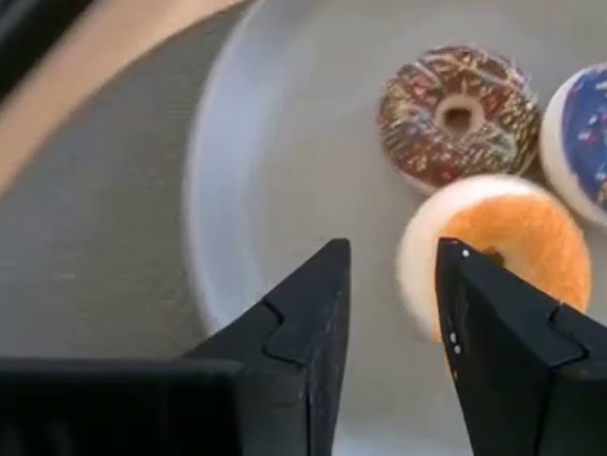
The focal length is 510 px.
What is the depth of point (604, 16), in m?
0.169
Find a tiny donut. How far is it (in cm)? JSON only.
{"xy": [458, 109], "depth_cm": 14.9}
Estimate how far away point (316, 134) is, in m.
0.167
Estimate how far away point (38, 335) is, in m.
0.165
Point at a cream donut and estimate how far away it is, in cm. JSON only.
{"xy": [489, 210], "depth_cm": 12.5}
